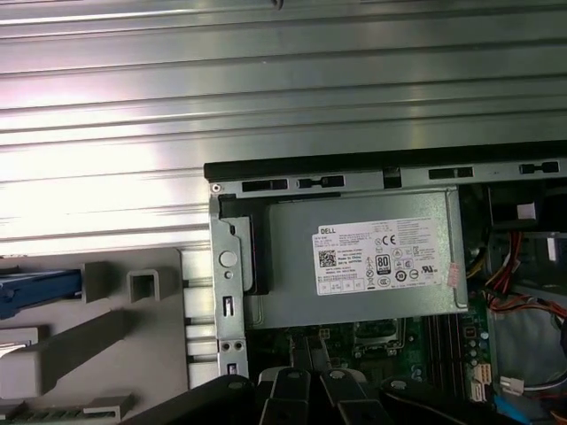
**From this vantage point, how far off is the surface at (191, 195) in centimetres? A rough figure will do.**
Roughly 38 cm.

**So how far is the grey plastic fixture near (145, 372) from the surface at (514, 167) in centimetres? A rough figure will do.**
Best guess: 37 cm.

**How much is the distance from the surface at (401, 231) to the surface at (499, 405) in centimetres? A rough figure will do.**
roughly 24 cm

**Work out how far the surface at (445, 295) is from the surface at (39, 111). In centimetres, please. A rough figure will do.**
Looks like 43 cm.

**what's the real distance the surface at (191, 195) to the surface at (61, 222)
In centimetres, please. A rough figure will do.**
roughly 14 cm

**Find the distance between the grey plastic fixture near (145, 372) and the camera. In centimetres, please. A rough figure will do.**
It's roughly 36 cm from the lens.

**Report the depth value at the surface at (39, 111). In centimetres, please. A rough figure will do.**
Its depth is about 38 cm.

